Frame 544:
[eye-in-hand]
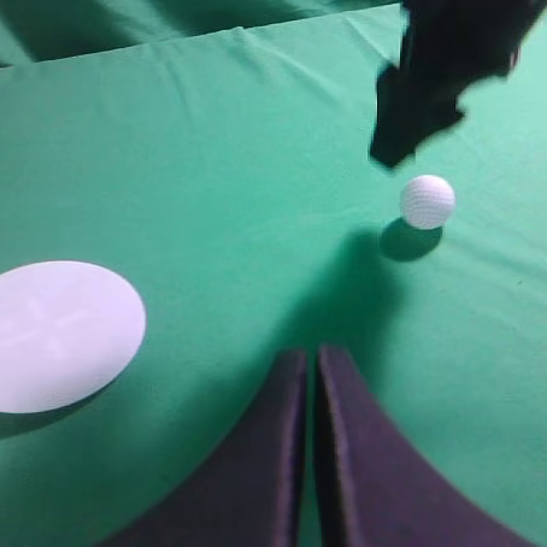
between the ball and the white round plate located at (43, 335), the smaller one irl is the ball.
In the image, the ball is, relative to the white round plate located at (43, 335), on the right.
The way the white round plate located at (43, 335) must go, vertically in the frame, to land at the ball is up.
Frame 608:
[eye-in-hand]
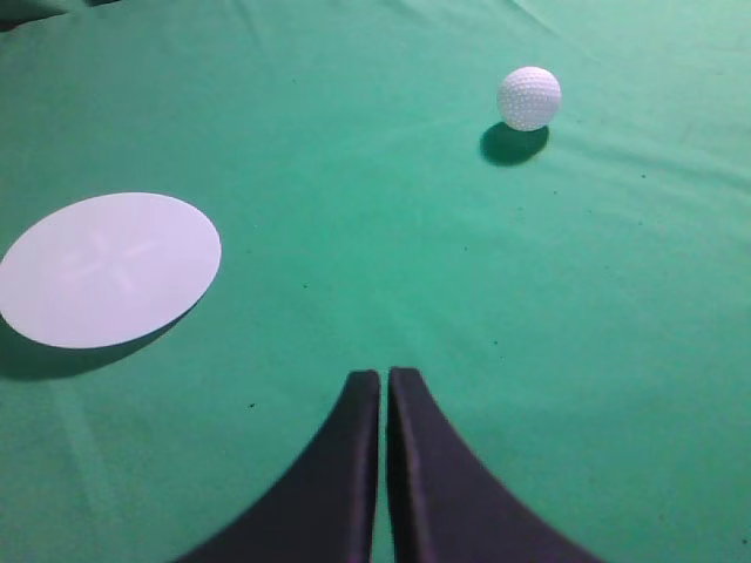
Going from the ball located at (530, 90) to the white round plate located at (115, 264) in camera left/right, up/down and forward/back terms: 24.2 centimeters to the left, 10.7 centimeters down and 2.9 centimeters back.
